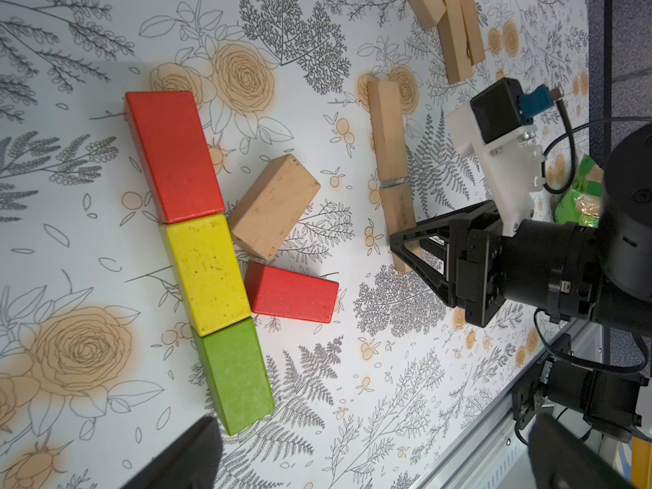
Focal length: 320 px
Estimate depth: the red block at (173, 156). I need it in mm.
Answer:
approximately 160 mm
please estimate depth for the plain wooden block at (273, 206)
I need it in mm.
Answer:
approximately 194 mm
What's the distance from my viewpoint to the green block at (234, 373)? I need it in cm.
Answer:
approximately 18.6 cm
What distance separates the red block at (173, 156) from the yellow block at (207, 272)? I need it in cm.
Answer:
approximately 5.8 cm
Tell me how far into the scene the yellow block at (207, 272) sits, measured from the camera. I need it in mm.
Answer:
approximately 173 mm
